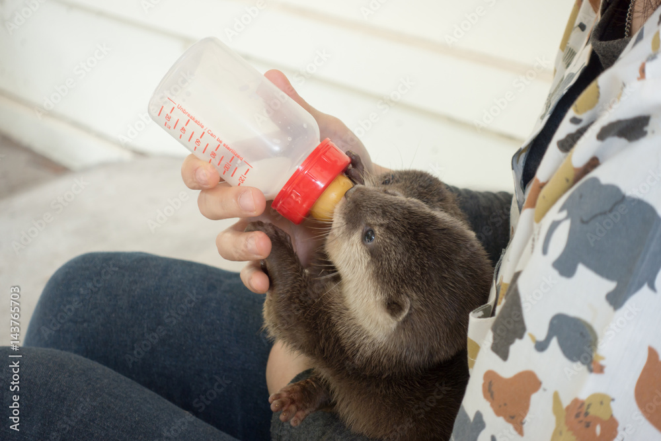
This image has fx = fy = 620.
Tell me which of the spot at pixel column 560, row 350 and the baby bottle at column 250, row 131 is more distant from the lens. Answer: baby bottle at column 250, row 131
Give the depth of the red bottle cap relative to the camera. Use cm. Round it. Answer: 33
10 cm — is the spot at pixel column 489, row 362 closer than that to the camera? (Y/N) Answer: N
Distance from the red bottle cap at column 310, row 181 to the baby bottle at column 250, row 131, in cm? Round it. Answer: 5
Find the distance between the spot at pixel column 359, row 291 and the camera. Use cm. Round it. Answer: 38
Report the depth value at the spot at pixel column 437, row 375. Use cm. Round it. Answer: 35
